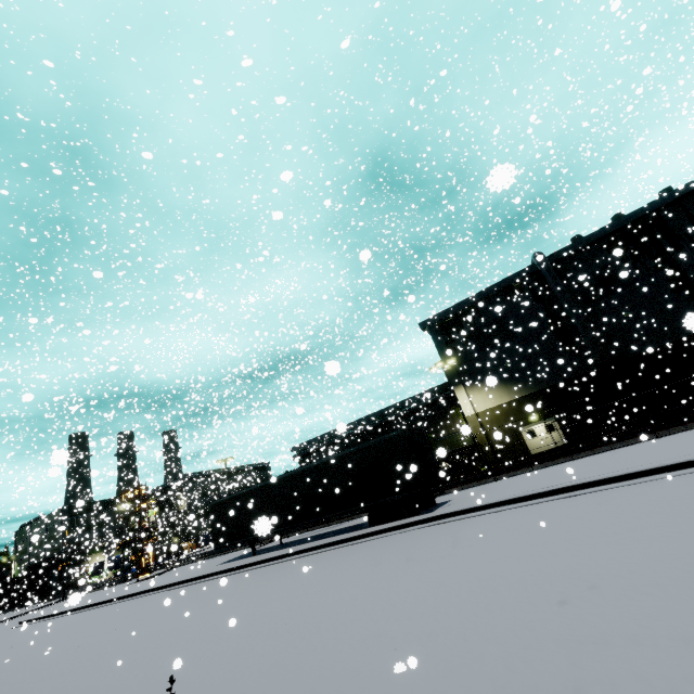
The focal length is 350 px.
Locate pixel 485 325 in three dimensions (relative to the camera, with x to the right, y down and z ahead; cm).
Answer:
(1385, -212, 3475)

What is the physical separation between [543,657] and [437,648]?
1.36 meters

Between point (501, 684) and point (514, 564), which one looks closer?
point (501, 684)

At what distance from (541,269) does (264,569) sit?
31198mm

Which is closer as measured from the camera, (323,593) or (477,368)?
(323,593)

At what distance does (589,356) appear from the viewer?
29578 mm

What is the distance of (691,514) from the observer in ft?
20.0

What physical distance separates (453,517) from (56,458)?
12.8m

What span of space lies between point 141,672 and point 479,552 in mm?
7553

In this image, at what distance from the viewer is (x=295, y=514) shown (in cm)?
1888

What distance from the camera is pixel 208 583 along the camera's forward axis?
16.9m

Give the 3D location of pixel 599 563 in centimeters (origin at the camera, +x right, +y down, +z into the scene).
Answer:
(388, 333, 534)

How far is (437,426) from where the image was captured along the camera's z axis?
37188 mm

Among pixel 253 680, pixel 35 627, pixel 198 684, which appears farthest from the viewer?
pixel 35 627

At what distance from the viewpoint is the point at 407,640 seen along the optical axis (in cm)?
486

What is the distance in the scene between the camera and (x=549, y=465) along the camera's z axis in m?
18.7

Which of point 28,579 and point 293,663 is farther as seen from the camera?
point 28,579

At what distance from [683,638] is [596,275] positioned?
34196 mm

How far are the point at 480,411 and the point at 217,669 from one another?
3140cm

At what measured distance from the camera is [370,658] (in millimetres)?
4684

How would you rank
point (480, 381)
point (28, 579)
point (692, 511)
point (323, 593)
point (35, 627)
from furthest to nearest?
point (28, 579) → point (480, 381) → point (35, 627) → point (323, 593) → point (692, 511)

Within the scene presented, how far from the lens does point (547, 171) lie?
33.6ft

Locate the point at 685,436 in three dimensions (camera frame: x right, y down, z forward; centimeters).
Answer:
(1287, 340, 1318)
